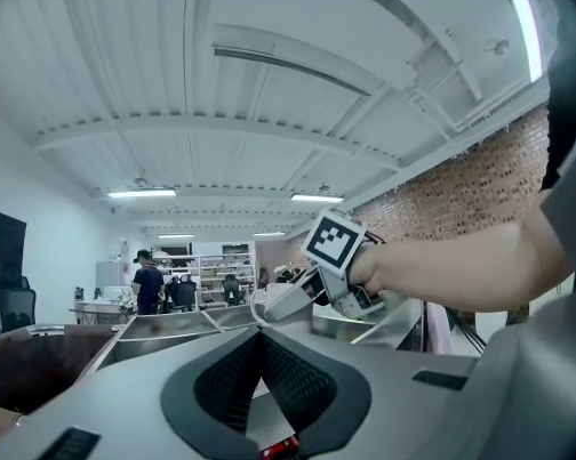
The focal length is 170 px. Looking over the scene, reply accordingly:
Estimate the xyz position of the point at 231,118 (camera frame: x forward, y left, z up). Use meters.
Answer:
(1.794, 0.632, 1.347)

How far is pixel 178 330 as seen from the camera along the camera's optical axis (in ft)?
1.394

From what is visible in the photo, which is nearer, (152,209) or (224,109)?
(224,109)

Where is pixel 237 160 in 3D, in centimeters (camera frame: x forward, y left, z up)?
(260.1, 79.3, 113.6)

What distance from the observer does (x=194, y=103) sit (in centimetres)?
146.1

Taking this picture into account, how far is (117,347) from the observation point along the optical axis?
183 millimetres

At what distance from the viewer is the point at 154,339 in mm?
241

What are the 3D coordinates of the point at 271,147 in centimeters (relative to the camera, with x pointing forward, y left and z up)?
(245.0, 22.5, 123.3)

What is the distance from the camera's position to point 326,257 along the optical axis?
0.214 meters

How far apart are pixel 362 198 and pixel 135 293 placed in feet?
14.790

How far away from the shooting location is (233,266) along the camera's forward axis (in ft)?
13.988

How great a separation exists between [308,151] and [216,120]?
144.8 cm

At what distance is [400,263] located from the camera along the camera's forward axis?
0.197 meters

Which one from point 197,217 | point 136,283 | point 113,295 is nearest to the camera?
point 136,283

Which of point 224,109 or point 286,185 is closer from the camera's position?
point 224,109

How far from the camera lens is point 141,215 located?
141.80 inches

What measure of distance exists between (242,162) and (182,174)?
3.648 feet

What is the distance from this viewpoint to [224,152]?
7.728 ft

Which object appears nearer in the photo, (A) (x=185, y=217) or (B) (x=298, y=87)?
(B) (x=298, y=87)

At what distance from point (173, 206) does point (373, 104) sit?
4.360 m

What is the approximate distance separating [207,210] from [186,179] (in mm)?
1488

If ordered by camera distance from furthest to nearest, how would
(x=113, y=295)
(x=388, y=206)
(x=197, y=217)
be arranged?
(x=197, y=217) > (x=388, y=206) > (x=113, y=295)

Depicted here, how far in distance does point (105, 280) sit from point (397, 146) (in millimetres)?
5863
